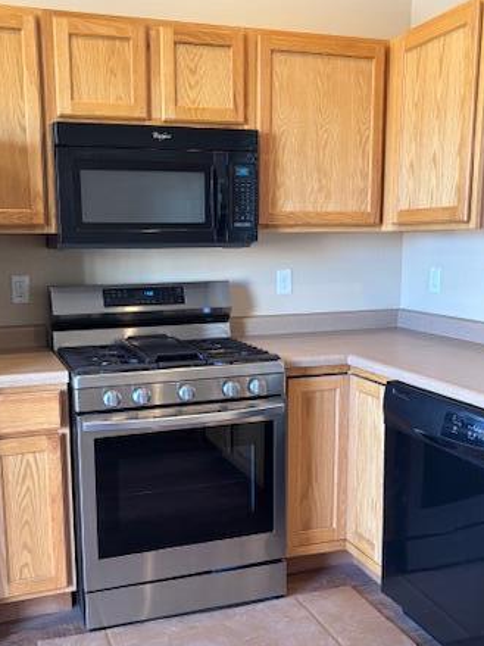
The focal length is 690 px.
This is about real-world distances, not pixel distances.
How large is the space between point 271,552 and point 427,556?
0.59 meters

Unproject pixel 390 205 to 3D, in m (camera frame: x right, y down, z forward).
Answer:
(0.61, -0.48, 2.92)

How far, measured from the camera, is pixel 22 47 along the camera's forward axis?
93.9 inches

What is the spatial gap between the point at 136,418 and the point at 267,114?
50.7 inches

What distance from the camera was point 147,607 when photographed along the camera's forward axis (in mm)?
2376

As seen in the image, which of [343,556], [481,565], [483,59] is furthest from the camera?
[343,556]

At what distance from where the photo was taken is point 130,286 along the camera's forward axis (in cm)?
281

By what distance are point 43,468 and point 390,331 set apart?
1718 millimetres

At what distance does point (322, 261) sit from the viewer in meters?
3.25

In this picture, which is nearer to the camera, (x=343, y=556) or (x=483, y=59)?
(x=483, y=59)

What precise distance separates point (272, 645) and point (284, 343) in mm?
1176

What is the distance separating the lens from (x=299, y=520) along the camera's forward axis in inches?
104

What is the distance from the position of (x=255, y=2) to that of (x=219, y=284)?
120cm

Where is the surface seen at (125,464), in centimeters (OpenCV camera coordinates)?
(-40, 48, 232)

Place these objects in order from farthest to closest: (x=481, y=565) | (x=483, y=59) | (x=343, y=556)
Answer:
(x=343, y=556) > (x=483, y=59) > (x=481, y=565)

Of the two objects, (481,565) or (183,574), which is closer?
(481,565)

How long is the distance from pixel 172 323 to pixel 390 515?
1.16m

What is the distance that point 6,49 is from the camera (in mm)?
2371

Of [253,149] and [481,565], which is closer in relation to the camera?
[481,565]

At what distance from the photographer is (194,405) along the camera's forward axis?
236 cm

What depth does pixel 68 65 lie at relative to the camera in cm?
244

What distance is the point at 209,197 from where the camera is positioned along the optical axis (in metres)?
2.60

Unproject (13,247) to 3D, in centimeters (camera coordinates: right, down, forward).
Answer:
(-91, -30, 273)
